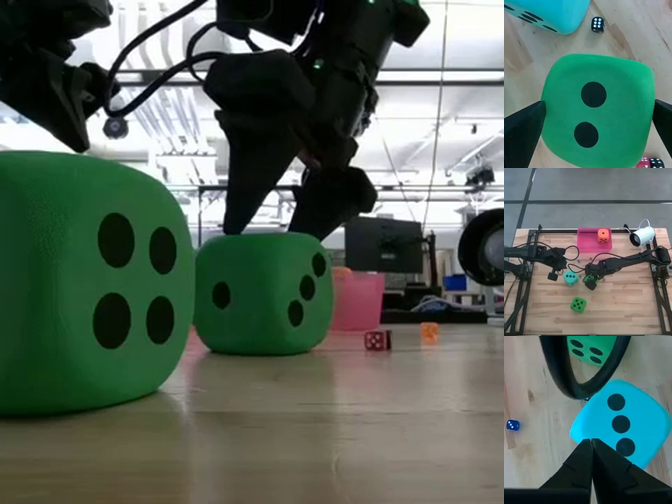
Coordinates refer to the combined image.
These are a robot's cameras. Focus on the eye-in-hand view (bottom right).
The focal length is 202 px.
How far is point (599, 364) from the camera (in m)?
0.27
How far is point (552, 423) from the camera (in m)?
0.28
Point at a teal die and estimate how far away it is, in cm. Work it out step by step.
Pixel: (622, 424)
Endpoints: (588, 402), (658, 449)
Span in pixels = √((658 - 588)² + (449 - 402)²) = 84 px
True span ≈ 7.7 cm
Depth = focal length · true span / span in pixels = 202 · 7.7 / 84 = 18.5 cm
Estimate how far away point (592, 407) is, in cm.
19.5
